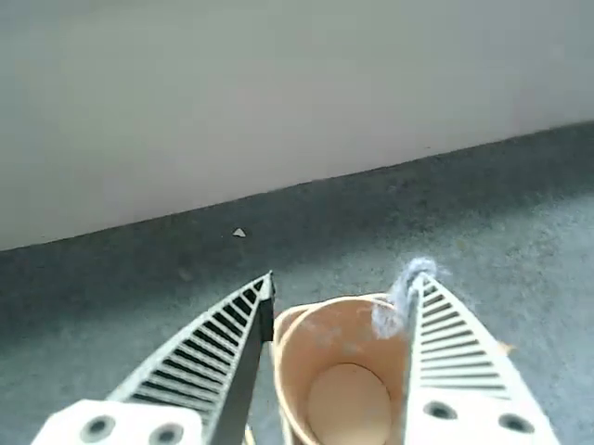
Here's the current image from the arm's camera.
Input: How far does the camera sit from the pale wall at pixel x=279, y=93?
[1] 37.1 centimeters
[2] 19.9 centimeters
Output: [1]
Input: How far from the camera would you say the surface at x=298, y=238 is?
[1] 151.0 centimeters
[2] 23.1 centimeters
[3] 80.7 centimeters
[4] 43.1 centimeters
Output: [4]
Input: What depth would a depth sensor at the camera report for the surface at x=201, y=125?
[1] 37.5 centimeters
[2] 80.4 centimeters
Output: [1]
Input: How far from the camera would you say the surface at x=516, y=238 is?
[1] 116.5 centimeters
[2] 26.1 centimeters
[3] 70.7 centimeters
[4] 42.9 centimeters
Output: [4]
Input: Which lies at the greater depth: the surface at x=425, y=285 or the surface at x=342, y=100?
[1] the surface at x=342, y=100
[2] the surface at x=425, y=285
Output: [1]
Input: Using depth, how far is the surface at x=298, y=238 from the pale wall at pixel x=279, y=93?
[1] 8.5 centimeters
[2] 4.9 centimeters
[3] 14.6 centimeters
Output: [3]
Input: What's the straight distance from the surface at x=342, y=100 over to the surface at x=411, y=237?
[1] 15.5 centimeters
[2] 26.5 centimeters
Output: [1]
Input: Need the farther of the surface at x=25, y=140 and the surface at x=411, y=237 from the camera.
[1] the surface at x=25, y=140
[2] the surface at x=411, y=237
Output: [2]
